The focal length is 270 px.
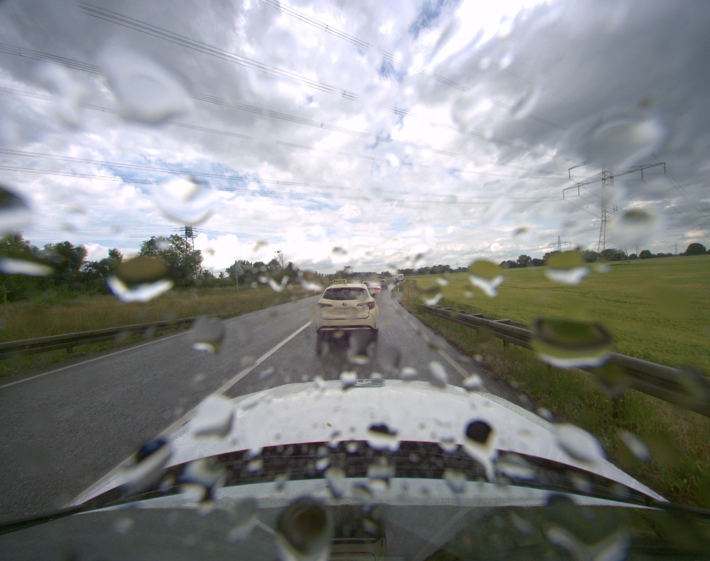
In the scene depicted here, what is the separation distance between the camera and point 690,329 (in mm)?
9382

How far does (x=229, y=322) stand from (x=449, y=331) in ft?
26.6

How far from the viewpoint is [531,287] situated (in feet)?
111

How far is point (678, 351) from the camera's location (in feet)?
22.1

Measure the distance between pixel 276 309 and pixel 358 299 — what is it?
9.22 meters

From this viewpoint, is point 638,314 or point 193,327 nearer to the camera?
point 193,327

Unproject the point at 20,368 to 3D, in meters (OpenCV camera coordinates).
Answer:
(-6.34, 1.65, 4.97)

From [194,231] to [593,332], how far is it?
282ft

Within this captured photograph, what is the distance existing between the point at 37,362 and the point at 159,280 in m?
63.2

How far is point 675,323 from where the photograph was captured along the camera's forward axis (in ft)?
33.2

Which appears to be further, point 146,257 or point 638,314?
point 146,257

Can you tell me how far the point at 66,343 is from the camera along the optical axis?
5.88 m

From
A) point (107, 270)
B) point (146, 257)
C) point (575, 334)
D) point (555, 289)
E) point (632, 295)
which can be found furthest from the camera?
point (146, 257)

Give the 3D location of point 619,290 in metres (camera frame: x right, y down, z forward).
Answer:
(22.57, 0.99, 23.10)

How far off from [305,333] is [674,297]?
74.7ft

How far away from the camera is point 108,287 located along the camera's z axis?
1501 inches

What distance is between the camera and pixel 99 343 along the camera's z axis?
23.2 feet

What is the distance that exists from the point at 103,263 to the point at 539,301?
60119mm

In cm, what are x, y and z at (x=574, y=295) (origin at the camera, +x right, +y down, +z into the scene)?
(1668, 132, 2062)

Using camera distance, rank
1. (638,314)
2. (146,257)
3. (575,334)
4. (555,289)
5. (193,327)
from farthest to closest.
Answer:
1. (146,257)
2. (555,289)
3. (638,314)
4. (193,327)
5. (575,334)

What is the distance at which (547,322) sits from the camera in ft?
36.7

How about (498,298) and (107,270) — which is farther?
(107,270)

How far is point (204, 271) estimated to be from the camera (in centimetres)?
6015
